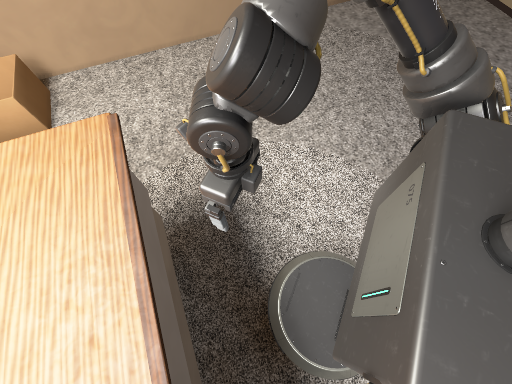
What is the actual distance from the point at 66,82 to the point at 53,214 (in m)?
2.129

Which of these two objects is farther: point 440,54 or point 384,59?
point 384,59

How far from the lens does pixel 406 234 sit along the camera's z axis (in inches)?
13.04

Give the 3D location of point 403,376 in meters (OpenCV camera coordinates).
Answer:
(0.132, 0.165, 0.229)

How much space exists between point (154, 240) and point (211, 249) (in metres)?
0.585

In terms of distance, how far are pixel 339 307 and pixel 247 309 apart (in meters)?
0.503

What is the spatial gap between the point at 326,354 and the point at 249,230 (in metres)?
0.767

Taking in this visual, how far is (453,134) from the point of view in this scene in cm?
33.3

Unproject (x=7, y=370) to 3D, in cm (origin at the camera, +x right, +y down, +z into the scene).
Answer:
(-54.6, 39.2, 56.3)

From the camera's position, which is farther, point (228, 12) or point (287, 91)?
point (228, 12)

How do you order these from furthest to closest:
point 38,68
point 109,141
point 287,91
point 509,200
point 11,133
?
point 38,68 > point 11,133 > point 109,141 > point 509,200 > point 287,91

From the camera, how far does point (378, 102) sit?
2.074 metres

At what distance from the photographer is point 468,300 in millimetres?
245

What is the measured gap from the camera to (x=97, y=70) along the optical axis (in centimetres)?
231.0

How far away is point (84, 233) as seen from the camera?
2.301ft

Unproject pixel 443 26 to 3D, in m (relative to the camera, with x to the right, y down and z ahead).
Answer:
(0.250, -0.221, 0.343)

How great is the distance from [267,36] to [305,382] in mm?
1516

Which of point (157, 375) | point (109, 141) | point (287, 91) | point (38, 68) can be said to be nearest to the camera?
point (287, 91)

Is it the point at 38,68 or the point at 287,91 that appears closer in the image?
the point at 287,91

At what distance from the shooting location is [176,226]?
163.3cm

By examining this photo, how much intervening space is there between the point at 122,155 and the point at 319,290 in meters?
1.008

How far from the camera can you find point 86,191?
0.760 m

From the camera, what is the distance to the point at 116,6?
203.1 centimetres
